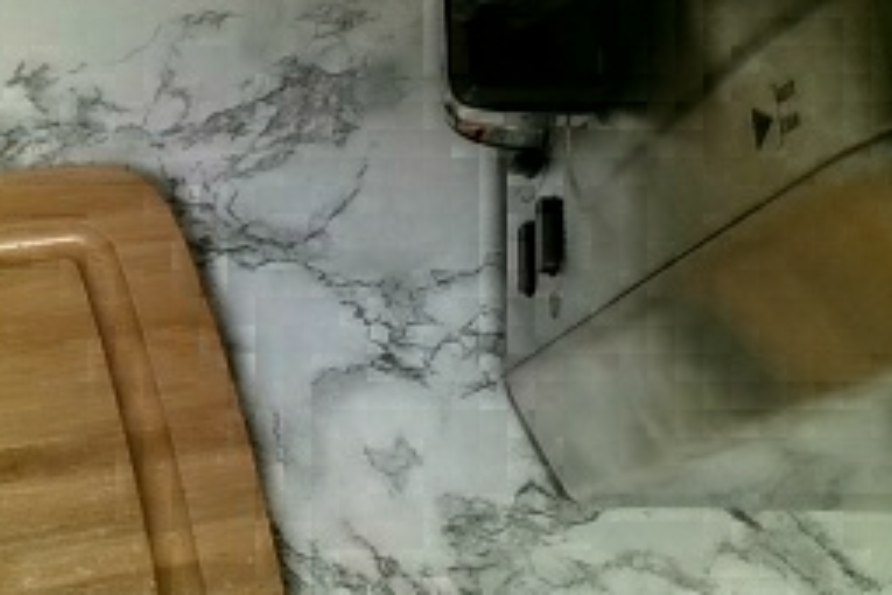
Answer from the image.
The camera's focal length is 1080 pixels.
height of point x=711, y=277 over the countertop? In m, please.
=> 0.120 meters
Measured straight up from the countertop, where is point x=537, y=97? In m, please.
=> 0.085 meters
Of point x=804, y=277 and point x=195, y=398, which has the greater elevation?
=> point x=804, y=277
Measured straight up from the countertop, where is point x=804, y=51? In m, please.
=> 0.151 meters
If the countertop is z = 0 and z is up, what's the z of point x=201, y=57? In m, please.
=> 0.000 meters
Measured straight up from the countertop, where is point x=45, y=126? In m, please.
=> 0.000 meters
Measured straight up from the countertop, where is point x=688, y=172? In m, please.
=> 0.121 meters
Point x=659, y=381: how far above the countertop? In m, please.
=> 0.094 meters
